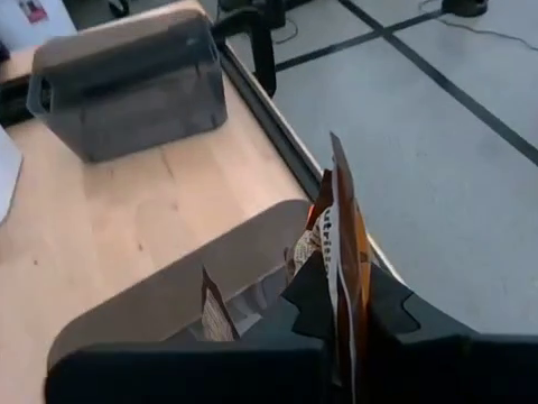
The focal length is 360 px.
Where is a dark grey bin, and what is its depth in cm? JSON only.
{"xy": [126, 94], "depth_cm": 37.2}
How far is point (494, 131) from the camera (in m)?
1.55
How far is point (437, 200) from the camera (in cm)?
136.6
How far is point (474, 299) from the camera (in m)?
1.14
